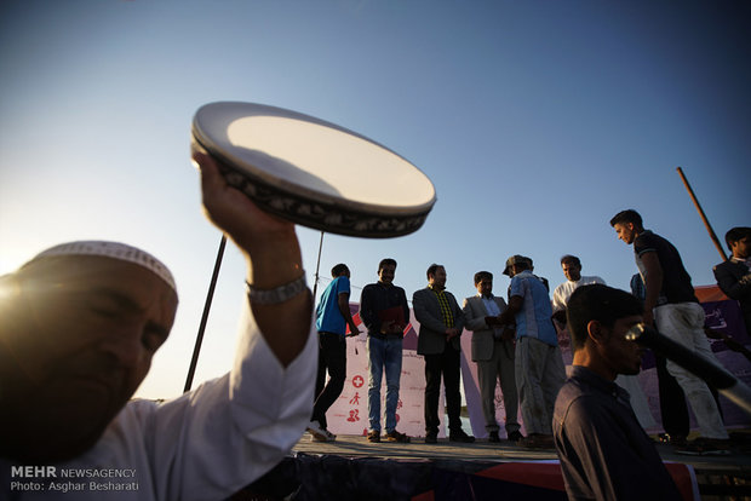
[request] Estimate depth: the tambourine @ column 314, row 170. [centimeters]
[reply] 58.3 centimeters.
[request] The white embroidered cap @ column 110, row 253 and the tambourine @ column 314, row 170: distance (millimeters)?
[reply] 252 millimeters.
